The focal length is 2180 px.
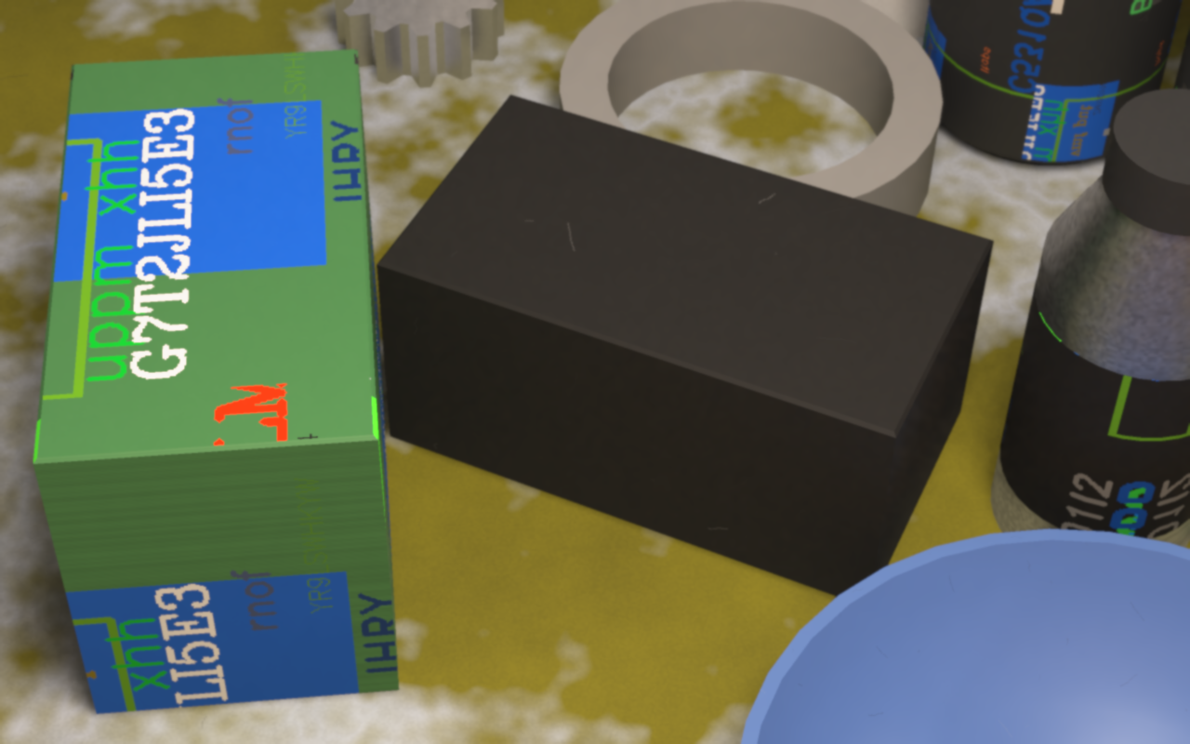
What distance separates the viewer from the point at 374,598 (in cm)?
44.5

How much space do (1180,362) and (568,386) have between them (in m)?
0.130

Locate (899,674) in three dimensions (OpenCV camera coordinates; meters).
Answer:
(0.063, 0.062, 0.450)

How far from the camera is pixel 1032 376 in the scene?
46.8 cm

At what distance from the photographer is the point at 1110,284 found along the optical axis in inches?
17.24

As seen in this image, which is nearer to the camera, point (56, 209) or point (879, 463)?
point (879, 463)

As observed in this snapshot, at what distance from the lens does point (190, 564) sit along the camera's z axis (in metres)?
0.432

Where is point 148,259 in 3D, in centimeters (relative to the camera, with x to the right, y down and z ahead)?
(-9.1, -2.3, 44.5)

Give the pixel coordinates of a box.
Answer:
(218, 385)

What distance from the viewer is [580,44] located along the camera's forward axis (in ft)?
1.938

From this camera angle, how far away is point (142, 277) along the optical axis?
0.441 m

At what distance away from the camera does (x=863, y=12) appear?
23.72 inches

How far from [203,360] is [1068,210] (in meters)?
0.180

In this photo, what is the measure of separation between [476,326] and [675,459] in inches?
2.07

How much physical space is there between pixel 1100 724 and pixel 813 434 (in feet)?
0.280

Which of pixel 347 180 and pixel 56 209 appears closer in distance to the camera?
pixel 347 180

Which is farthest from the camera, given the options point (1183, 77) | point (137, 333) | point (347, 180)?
point (1183, 77)

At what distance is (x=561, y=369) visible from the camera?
18.78 inches
